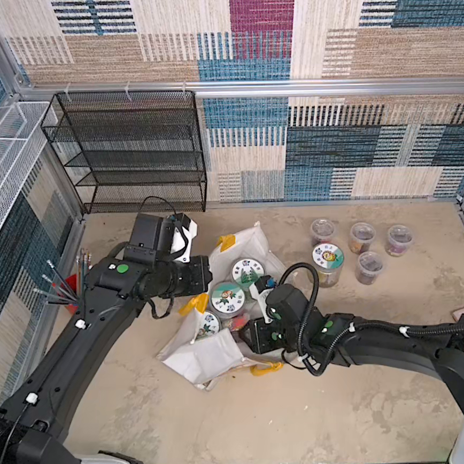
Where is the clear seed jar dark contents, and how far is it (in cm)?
(399, 237), 107.6 cm
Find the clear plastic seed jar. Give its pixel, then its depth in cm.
(324, 228), 110.1 cm
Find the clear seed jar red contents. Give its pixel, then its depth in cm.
(362, 232), 108.6 cm
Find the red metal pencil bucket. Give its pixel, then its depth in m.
(71, 281), 0.935 m
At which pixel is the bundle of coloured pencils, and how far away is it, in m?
(83, 258), 0.910 m
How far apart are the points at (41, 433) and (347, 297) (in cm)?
77.1
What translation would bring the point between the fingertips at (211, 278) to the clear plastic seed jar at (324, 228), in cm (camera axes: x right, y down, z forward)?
27.1, -10.9, 30.0
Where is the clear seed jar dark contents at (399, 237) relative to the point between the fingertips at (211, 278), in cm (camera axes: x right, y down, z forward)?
46.7, -8.6, 27.5
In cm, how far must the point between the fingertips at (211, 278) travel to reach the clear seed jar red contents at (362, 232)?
47.8
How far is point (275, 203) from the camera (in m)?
1.262
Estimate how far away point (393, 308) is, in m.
1.003
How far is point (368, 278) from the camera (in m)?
1.020
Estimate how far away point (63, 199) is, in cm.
119.1
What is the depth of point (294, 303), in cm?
68.4
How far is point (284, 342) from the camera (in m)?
0.759
